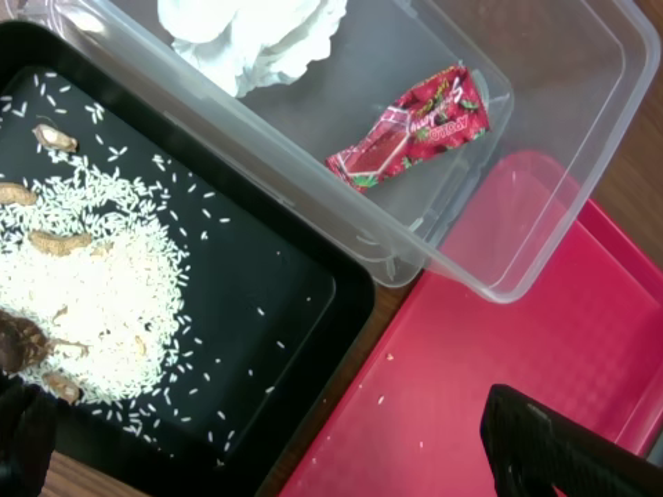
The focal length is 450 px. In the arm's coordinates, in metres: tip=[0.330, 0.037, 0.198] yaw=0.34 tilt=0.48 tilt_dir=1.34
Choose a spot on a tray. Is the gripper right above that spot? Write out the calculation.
Tray: pixel (589, 345)
Spot straight below the gripper: (180, 282)
Offset right in the image ≈ 0.362 m
Offset up in the image ≈ -0.065 m
Image right, in the arm's axes = (cos(yaw), sin(yaw)) = (cos(0.34), sin(0.34)) = (0.943, 0.333)
Image up, in the arm's axes = (-sin(yaw), cos(yaw)) = (-0.333, 0.943)
Move = offset right * image right + offset up * image up = 0.362 * (0.943, 0.333) + (-0.065) * (-0.333, 0.943) = (0.363, 0.059) m
Target = tip + move = (0.330, 0.037) + (0.363, 0.059) = (0.693, 0.096) m
Distance to move = sqrt(0.363^2 + 0.059^2) = 0.368 m
Lined up (within 0.02 m)? 0.368 >= 0.02, so no
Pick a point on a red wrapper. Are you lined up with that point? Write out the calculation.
Red wrapper: pixel (435, 119)
Spot straight below the gripper: (180, 282)
Offset right in the image ≈ 0.179 m
Offset up in the image ≈ 0.117 m
Image right, in the arm's axes = (cos(yaw), sin(yaw)) = (cos(0.34), sin(0.34)) = (0.943, 0.333)
Image up, in the arm's axes = (-sin(yaw), cos(yaw)) = (-0.333, 0.943)
Move = offset right * image right + offset up * image up = 0.179 * (0.943, 0.333) + 0.117 * (-0.333, 0.943) = (0.130, 0.170) m
Target = tip + move = (0.330, 0.037) + (0.130, 0.170) = (0.460, 0.207) m
Distance to move = sqrt(0.130^2 + 0.170^2) = 0.214 m
Lined up (within 0.02 m)? 0.214 >= 0.02, so no
